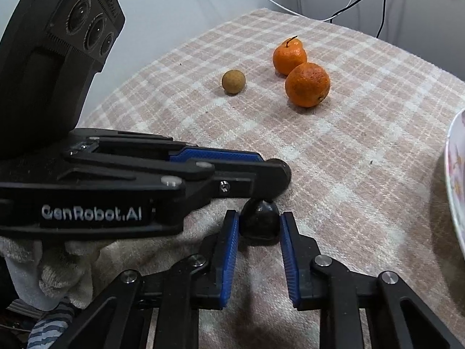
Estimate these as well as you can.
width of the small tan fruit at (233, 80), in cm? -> 2.5 cm
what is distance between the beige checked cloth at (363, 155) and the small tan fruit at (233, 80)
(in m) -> 0.142 m
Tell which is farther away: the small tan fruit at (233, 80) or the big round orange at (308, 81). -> the small tan fruit
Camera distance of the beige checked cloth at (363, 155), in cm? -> 15.3 cm
